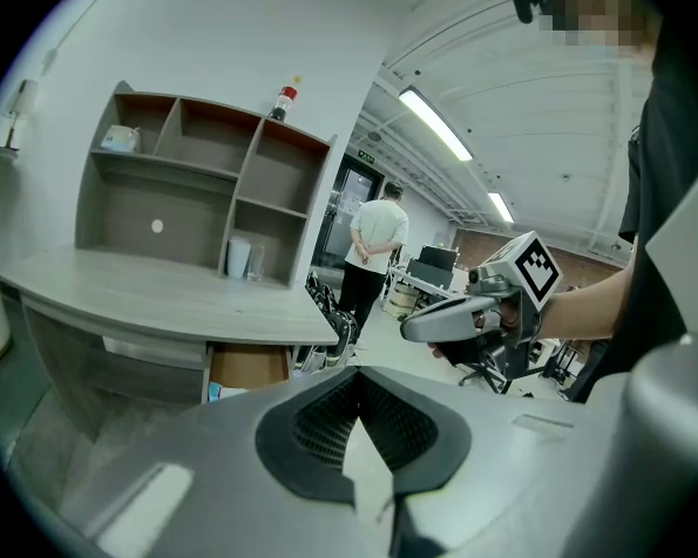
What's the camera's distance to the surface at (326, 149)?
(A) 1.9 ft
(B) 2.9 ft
A
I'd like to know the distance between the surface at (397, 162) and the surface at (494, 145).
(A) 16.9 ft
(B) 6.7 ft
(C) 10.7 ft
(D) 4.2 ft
B
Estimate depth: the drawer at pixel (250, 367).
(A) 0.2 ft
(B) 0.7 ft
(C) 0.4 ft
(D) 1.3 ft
D
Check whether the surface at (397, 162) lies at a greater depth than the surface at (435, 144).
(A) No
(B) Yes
B
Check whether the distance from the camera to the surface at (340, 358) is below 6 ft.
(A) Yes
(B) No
A
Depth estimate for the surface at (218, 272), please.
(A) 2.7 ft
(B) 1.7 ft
B
